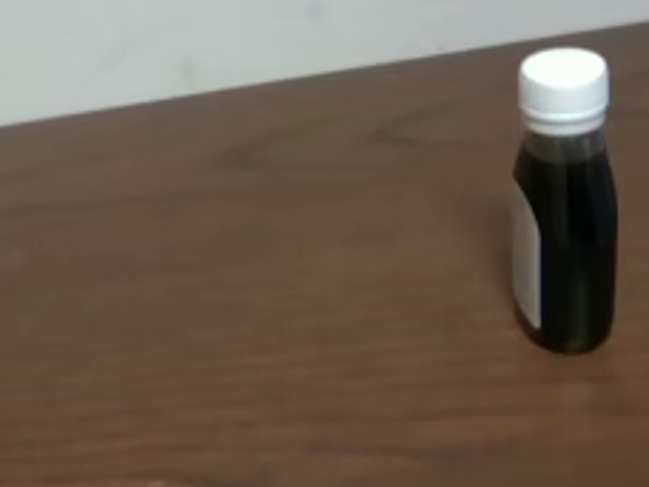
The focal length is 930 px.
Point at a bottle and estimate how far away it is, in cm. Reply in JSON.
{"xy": [565, 217], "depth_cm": 32.9}
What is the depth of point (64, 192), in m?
0.532
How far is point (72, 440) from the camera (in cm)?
35.9
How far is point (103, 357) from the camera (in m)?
0.399
